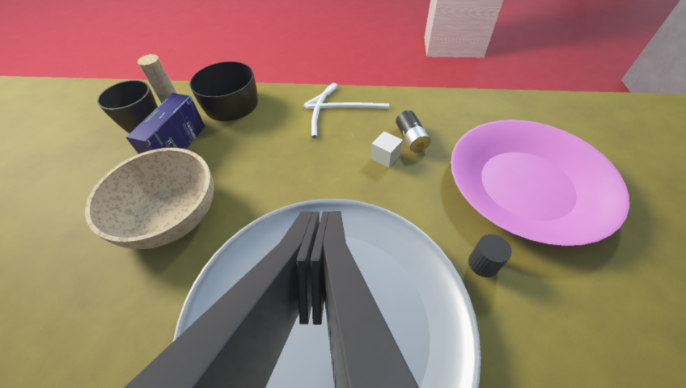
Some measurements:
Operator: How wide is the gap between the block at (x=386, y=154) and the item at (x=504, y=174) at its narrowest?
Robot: roughly 57 mm
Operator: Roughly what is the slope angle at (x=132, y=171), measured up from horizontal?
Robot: roughly 79°
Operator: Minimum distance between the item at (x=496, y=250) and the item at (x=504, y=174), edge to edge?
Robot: roughly 17 mm
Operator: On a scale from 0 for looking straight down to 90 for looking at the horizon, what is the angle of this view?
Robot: roughly 38°
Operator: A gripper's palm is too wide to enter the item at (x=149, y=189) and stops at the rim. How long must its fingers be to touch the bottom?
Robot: roughly 38 mm
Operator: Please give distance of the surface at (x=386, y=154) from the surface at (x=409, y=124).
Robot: roughly 55 mm
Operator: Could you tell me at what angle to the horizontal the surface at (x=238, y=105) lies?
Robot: roughly 85°
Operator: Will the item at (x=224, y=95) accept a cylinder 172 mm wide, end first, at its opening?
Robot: nope
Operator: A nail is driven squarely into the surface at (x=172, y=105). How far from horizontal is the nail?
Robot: roughly 89°
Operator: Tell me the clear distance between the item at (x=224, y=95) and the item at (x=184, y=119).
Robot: roughly 12 mm
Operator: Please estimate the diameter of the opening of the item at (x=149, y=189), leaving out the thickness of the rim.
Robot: roughly 108 mm
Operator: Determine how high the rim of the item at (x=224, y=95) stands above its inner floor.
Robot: roughly 39 mm
